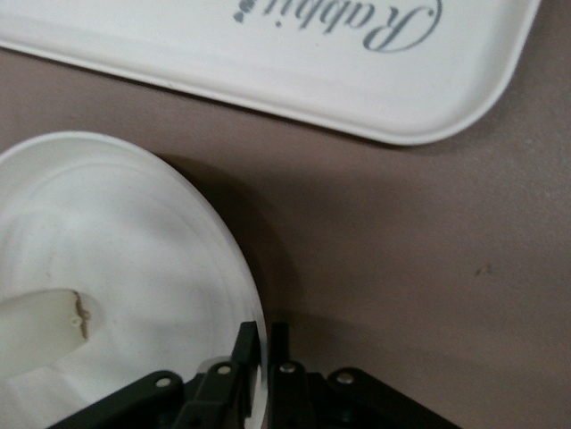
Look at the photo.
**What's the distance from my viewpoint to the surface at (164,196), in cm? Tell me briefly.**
16.9 cm or so.

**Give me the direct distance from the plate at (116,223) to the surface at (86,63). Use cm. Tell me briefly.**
Estimated: 8.5 cm.

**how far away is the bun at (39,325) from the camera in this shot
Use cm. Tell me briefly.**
Depth: 18.4 cm.

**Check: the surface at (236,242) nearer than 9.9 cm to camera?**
No.

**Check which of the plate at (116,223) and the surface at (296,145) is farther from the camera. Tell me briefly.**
The plate at (116,223) is deeper.

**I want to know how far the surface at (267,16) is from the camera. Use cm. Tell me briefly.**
Roughly 15.0 cm from the viewpoint.

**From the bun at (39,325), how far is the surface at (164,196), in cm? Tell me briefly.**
10.2 cm or so.

